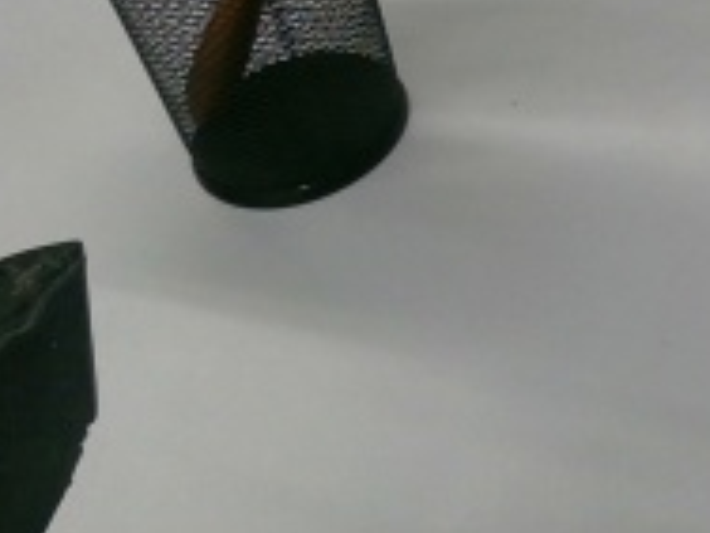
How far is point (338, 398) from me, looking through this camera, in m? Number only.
0.217
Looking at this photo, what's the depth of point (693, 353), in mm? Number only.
198
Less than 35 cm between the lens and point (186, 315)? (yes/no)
Yes.
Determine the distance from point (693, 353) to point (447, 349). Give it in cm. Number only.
6.0
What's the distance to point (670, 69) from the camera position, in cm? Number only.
26.9
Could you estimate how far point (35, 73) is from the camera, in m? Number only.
0.396
